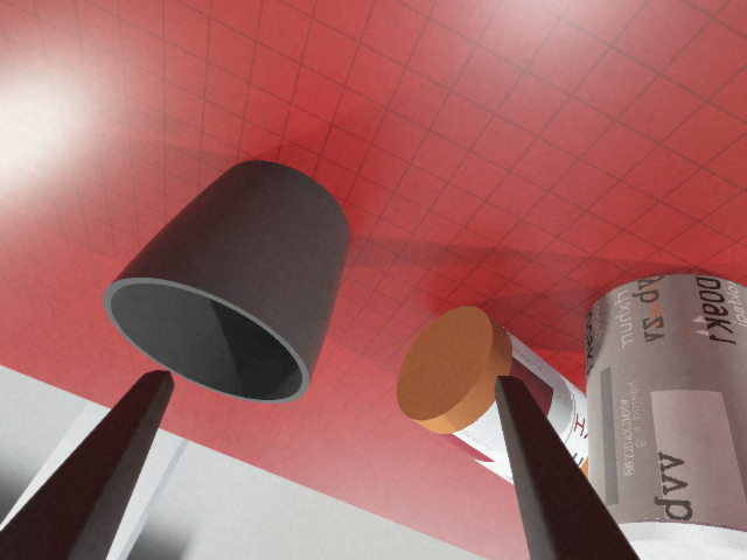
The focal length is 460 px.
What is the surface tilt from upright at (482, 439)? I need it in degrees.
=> 73
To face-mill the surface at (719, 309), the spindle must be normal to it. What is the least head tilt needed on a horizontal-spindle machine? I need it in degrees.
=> 0
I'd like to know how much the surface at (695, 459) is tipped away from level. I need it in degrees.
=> 90
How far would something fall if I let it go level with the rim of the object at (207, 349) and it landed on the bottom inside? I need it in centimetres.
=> 8
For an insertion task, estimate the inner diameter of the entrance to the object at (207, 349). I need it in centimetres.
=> 8
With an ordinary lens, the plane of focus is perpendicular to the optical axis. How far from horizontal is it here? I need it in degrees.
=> 52
